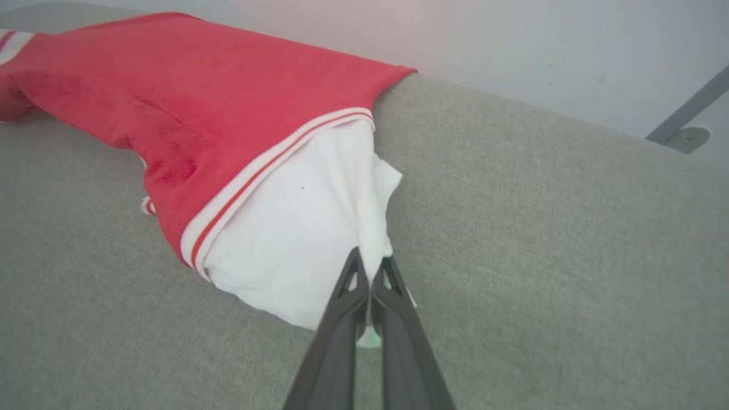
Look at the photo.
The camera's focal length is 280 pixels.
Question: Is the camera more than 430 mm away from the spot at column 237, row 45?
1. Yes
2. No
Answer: 2

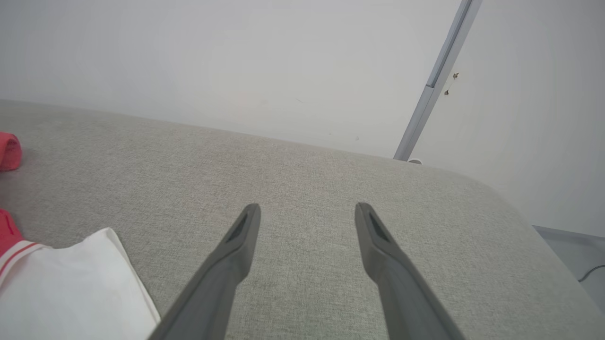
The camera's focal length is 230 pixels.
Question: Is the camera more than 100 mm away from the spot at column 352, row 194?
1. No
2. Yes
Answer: 2

